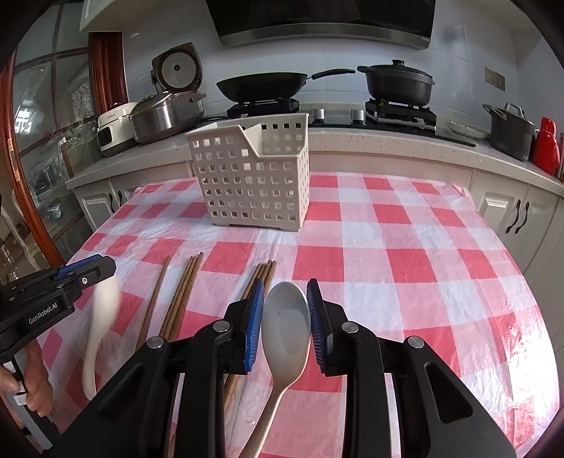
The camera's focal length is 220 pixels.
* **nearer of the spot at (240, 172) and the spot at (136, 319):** The spot at (136, 319).
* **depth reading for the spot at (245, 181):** 26.5cm.
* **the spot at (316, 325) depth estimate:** 8.6cm.
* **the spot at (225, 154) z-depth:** 24.7cm.
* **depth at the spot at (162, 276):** 24.3cm.
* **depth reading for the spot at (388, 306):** 18.5cm.
